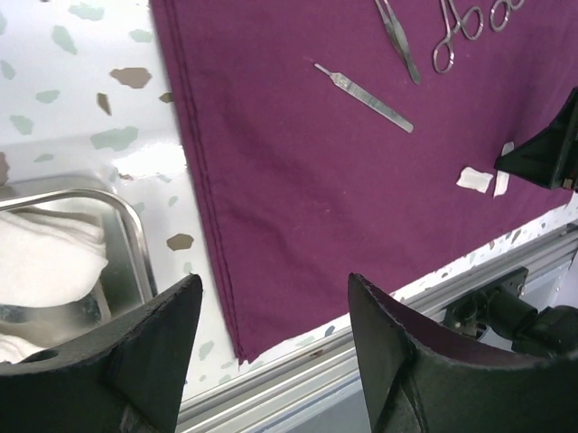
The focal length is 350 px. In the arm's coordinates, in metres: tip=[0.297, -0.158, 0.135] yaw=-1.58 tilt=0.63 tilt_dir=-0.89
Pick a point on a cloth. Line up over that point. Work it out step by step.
Cloth: at (52, 252)
Where the gripper would land: (195, 186)
Error right in the picture ≈ -0.090 m
Error up in the picture ≈ -0.020 m
Picture right, in the arm's axes = (cos(yaw), sin(yaw)) = (cos(-1.58), sin(-1.58)) = (-0.009, -1.000)
Picture up, in the arm's axes = (-sin(yaw), cos(yaw)) = (1.000, -0.009)
Move = error right · picture right + error up · picture up = -0.090 · (-0.009, -1.000) + (-0.020) · (1.000, -0.009) = (-0.019, 0.090) m
Target = tip + move = (0.297, -0.158) + (-0.019, 0.090) = (0.278, -0.068) m
Distance to move = √((-0.019)² + 0.090²) = 0.092 m
Lined up before the move (within 0.02 m)? 0.092 ≥ 0.02, so no
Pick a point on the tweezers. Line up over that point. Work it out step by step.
Tweezers: at (394, 29)
Where the gripper would land: (195, 186)
Error right in the picture ≈ 0.166 m
Error up in the picture ≈ 0.101 m
Picture right, in the arm's axes = (cos(yaw), sin(yaw)) = (cos(-1.58), sin(-1.58)) = (-0.009, -1.000)
Picture up, in the arm's axes = (-sin(yaw), cos(yaw)) = (1.000, -0.009)
Move = error right · picture right + error up · picture up = 0.166 · (-0.009, -1.000) + 0.101 · (1.000, -0.009) = (0.100, -0.167) m
Target = tip + move = (0.297, -0.158) + (0.100, -0.167) = (0.397, -0.325) m
Distance to move = √(0.100² + (-0.167)²) = 0.195 m
Lined up before the move (within 0.02 m)? 0.195 ≥ 0.02, so no
